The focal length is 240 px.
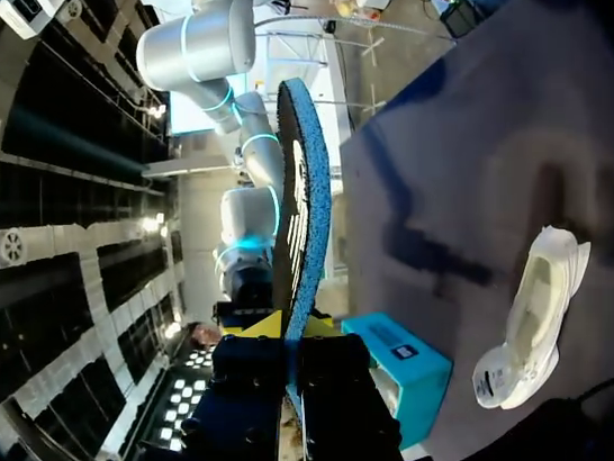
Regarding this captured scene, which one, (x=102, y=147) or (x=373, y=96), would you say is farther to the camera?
(x=102, y=147)

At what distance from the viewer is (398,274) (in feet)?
2.097

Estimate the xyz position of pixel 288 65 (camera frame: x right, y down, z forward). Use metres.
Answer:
(-0.242, -2.416, 2.888)

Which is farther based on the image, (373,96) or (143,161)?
(143,161)

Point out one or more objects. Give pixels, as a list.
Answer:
- shoe (532, 322)
- insole (301, 204)

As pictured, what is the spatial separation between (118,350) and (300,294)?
20.867ft

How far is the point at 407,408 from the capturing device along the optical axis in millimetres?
369

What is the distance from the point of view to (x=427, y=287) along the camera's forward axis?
508 millimetres

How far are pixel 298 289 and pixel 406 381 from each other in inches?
17.93

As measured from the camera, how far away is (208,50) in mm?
231

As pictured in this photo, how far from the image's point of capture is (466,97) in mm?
317

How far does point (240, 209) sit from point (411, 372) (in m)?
0.475

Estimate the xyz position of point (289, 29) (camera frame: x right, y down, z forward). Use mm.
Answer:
(-204, -2870, 2509)

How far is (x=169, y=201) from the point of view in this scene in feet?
22.064

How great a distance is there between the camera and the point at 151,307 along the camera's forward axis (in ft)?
18.952

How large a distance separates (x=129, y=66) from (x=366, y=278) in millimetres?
7449

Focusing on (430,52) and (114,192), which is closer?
(430,52)

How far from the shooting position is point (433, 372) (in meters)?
0.380
